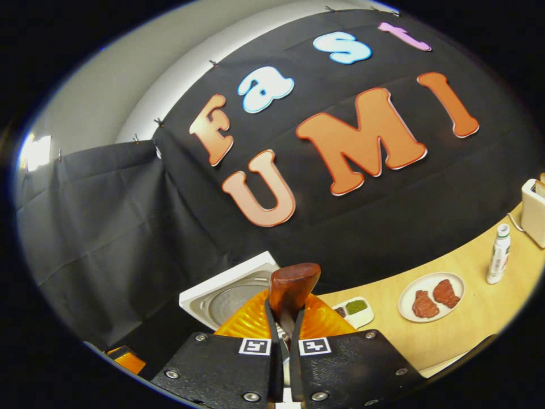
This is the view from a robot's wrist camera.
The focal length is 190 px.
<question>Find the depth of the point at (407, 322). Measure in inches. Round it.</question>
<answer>around 11 inches</answer>
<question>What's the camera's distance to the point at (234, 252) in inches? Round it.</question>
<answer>around 37 inches</answer>
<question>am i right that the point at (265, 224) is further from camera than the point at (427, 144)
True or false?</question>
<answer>true</answer>
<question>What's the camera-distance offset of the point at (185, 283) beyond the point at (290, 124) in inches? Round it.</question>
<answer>around 4 inches</answer>
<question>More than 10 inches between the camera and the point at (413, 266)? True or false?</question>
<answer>true</answer>
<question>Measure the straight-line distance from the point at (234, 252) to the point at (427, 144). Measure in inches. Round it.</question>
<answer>around 41 inches</answer>
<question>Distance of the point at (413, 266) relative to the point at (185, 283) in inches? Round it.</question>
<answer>around 40 inches</answer>
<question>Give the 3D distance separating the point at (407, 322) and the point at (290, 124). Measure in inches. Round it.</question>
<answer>around 32 inches</answer>
